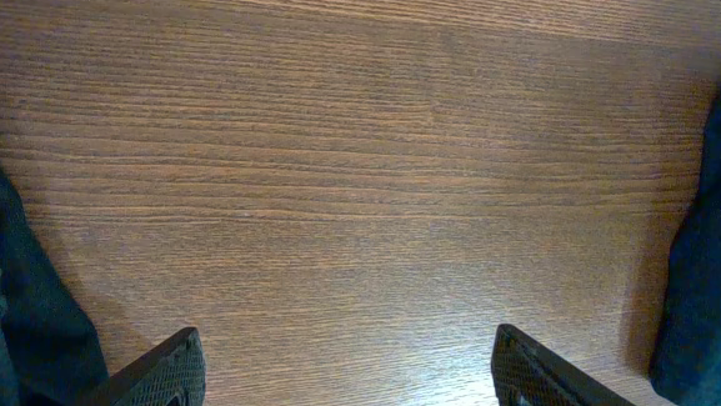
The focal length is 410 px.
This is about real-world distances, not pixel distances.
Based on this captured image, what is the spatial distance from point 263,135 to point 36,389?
14.5cm

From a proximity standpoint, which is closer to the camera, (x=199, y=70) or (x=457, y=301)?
(x=199, y=70)

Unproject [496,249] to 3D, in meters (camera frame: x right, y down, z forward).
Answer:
(0.077, 0.026, 0.232)

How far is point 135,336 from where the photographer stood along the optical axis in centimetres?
18.5

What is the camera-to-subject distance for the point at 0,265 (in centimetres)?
16.1

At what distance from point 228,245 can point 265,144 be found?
0.053 metres

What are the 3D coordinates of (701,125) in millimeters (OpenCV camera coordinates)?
(223, -51, 268)

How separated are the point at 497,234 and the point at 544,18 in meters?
0.128

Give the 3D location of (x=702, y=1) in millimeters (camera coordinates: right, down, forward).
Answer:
(220, -130, 265)

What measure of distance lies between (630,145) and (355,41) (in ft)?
0.598

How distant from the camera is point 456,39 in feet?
0.730

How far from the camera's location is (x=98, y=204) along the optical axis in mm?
180

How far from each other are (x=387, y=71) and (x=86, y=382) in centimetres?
20.2

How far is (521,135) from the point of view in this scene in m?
0.234

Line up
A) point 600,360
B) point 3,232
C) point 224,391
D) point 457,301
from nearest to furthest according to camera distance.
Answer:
point 3,232, point 224,391, point 457,301, point 600,360

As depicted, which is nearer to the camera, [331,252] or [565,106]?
[331,252]

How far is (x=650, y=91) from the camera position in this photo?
25.7cm

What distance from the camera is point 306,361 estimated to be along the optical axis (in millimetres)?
206

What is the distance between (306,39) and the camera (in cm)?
20.2

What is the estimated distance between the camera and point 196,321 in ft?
0.630

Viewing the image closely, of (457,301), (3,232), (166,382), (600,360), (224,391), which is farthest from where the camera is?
(600,360)

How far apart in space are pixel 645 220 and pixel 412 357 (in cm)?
17.3

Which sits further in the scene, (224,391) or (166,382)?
(224,391)
